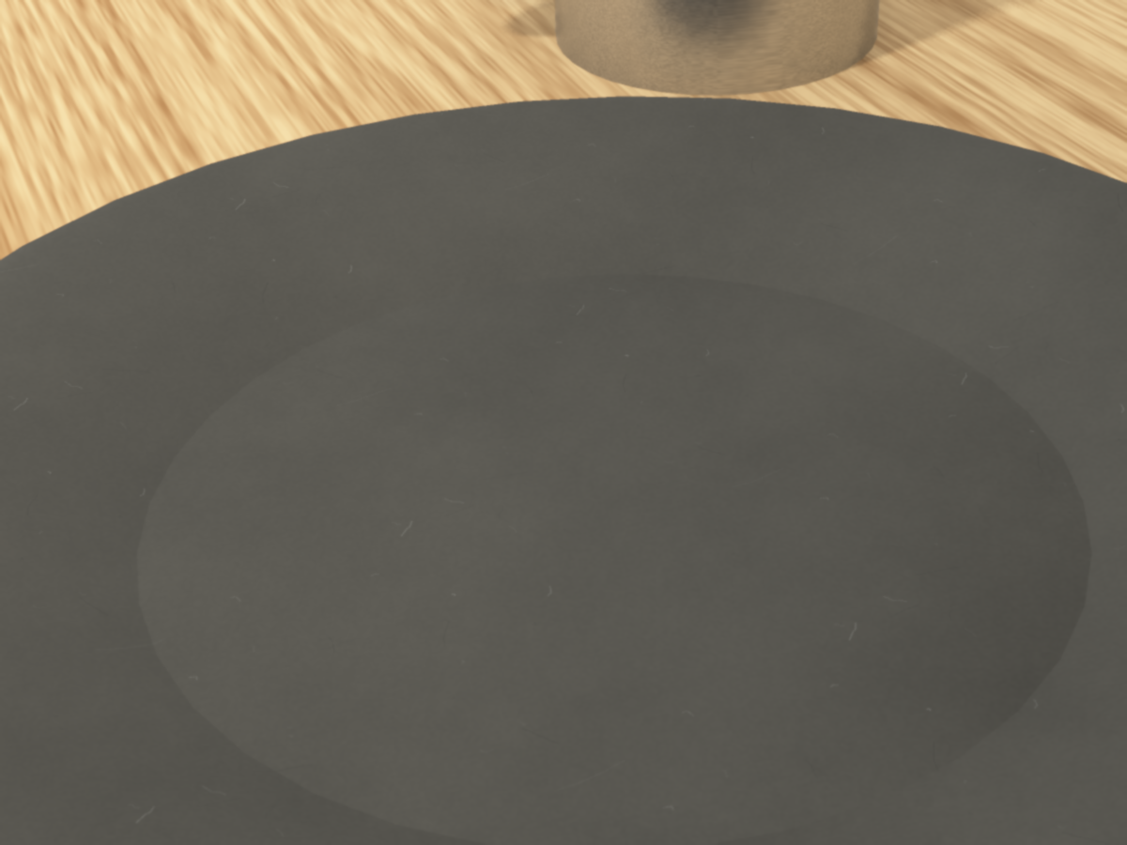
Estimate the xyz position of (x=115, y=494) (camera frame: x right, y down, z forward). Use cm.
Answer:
(-7.0, 1.1, 29.1)

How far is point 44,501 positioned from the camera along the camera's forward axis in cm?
28.4

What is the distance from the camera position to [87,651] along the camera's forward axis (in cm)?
25.8

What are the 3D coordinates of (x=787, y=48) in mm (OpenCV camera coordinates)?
(51, -84, 418)

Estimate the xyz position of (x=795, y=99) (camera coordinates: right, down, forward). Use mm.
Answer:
(52, -73, 419)

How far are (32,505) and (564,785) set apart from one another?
0.099 m

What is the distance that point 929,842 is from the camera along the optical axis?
0.221 m

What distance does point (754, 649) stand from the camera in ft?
0.843

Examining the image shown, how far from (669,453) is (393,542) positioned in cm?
4.8

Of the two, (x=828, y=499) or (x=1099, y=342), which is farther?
(x=1099, y=342)

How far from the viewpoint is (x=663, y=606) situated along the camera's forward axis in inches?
10.45

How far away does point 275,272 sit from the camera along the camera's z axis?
34.0cm

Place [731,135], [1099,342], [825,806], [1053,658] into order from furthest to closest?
[731,135] > [1099,342] > [1053,658] > [825,806]

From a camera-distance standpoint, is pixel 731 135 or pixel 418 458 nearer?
pixel 418 458

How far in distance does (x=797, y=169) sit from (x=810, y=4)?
70 millimetres

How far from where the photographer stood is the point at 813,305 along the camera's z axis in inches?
13.16

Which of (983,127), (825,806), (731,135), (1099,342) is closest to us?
(825,806)

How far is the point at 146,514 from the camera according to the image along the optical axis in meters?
0.289

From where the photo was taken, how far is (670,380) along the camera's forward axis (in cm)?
31.5

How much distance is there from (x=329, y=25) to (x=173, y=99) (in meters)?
0.053

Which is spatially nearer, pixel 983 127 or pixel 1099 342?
pixel 1099 342

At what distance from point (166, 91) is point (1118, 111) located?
0.217m

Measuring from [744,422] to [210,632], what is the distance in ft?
0.308
